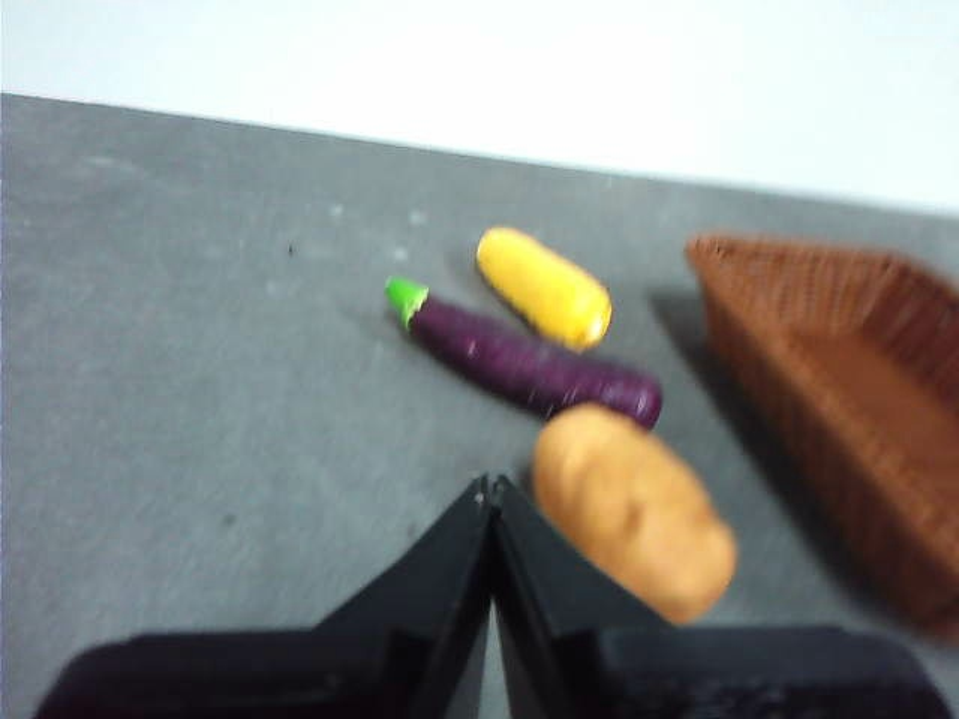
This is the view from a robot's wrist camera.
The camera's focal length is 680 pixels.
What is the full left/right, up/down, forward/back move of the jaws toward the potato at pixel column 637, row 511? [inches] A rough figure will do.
2 inches right, 3 inches down, 4 inches forward

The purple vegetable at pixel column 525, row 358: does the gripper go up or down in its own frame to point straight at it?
down

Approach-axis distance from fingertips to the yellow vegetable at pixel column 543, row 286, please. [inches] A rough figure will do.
~12 inches

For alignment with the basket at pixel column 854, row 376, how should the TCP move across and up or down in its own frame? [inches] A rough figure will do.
10 inches right, 4 inches down

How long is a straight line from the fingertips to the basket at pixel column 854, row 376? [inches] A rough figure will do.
~16 inches

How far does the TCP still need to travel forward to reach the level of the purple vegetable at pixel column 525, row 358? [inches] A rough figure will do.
~9 inches

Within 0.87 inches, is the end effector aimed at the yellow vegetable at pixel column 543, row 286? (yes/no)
no

